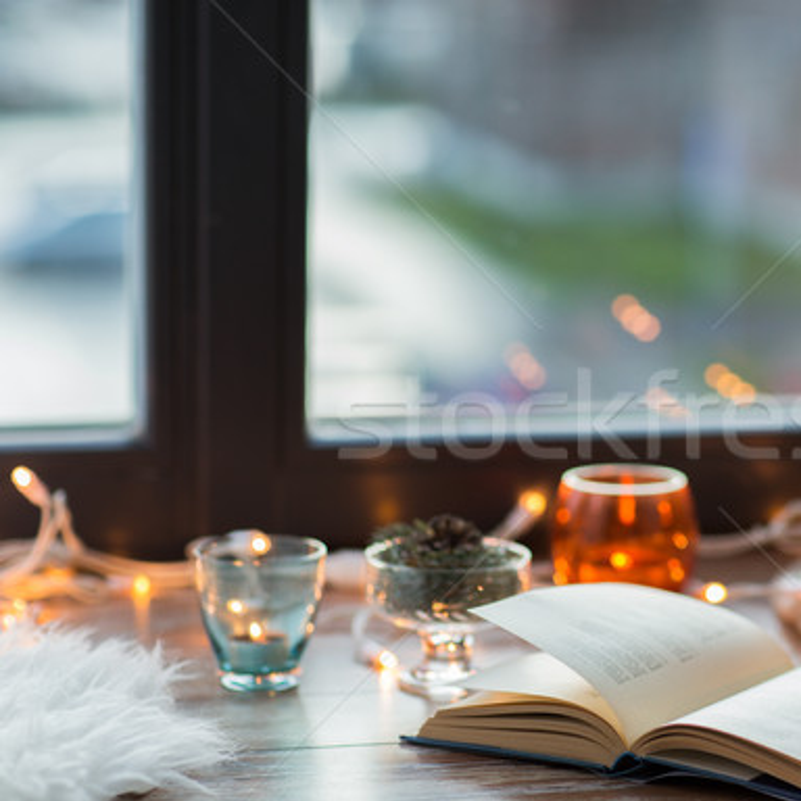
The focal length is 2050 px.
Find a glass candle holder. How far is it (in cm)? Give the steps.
Position in the image: (443, 603)
Opposite edges: (399, 683), (495, 539)
Span in the image = √((495 - 399)² + (683 - 539)²) = 173 px
True span ≈ 9.7 cm
Depth = focal length × true span / span in the image = 2050 × 9.7 / 173 = 114.9 cm
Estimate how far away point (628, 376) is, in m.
1.50
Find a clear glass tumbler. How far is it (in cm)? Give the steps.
Position in the image: (259, 605)
Opposite edges: (259, 532), (259, 691)
Span in the image = 691 - 532 = 159 px
True span ≈ 8.8 cm
Depth = focal length × true span / span in the image = 2050 × 8.8 / 159 = 113.5 cm
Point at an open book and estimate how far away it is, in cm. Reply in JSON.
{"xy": [704, 701], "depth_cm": 106.8}
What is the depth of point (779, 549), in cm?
144.5
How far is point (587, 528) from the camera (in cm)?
127.6
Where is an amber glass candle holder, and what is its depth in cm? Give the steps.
Position in the image: (624, 526)
Opposite edges: (553, 522), (697, 528)
Span in the image = √((697 - 553)² + (528 - 522)²) = 144 px
True span ≈ 9.0 cm
Depth = focal length × true span / span in the image = 2050 × 9.0 / 144 = 128.1 cm
